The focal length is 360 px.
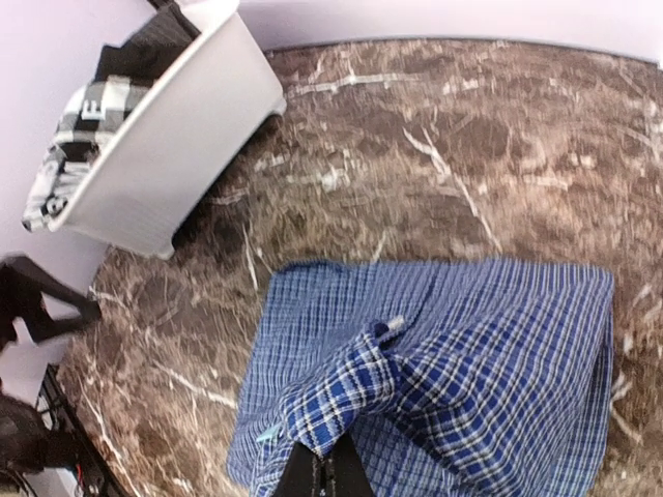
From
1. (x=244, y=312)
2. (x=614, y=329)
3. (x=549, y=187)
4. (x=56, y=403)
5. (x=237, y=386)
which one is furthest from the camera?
(x=56, y=403)

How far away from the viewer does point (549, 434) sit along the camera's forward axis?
14.2 cm

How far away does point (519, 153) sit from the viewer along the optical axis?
29.1 centimetres

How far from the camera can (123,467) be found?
1.146 feet

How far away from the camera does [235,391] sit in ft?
1.068

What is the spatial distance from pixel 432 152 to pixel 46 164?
18.63 inches

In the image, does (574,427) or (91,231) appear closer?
(574,427)

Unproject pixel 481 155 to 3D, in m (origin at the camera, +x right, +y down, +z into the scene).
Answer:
(0.152, -0.089, 0.309)

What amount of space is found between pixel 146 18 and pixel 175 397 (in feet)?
2.195

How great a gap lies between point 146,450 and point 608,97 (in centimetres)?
65.4

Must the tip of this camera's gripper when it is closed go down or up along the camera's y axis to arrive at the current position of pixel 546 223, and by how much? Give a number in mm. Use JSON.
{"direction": "up", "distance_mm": 74}

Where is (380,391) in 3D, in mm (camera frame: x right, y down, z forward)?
(17, 40, 94)

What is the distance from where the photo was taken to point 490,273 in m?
0.248

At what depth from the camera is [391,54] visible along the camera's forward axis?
0.422 m

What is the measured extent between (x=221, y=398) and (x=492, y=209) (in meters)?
0.316

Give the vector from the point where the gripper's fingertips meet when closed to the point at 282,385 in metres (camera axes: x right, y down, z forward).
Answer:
(-0.034, 0.064, 0.192)

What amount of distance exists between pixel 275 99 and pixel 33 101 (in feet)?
1.385

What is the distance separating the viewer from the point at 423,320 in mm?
256

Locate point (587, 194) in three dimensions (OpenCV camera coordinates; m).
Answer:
(0.230, -0.048, 0.246)

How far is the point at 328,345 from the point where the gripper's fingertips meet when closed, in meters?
0.191

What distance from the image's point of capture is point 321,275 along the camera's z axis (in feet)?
1.052

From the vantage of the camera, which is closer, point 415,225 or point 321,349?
point 321,349

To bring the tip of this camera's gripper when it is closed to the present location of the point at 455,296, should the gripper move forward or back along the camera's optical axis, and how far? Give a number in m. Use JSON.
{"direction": "forward", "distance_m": 0.158}

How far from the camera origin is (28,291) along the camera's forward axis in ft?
0.594

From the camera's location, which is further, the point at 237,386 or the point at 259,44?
the point at 259,44

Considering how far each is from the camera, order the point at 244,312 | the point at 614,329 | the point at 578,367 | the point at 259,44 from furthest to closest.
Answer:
1. the point at 259,44
2. the point at 244,312
3. the point at 614,329
4. the point at 578,367

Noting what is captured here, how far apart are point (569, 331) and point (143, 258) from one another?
1.707 ft
